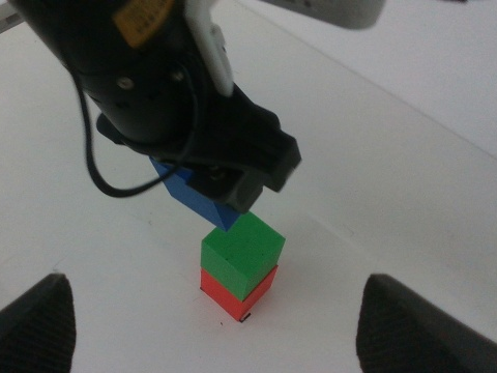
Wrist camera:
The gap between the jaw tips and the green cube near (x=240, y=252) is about 10.2 inches.
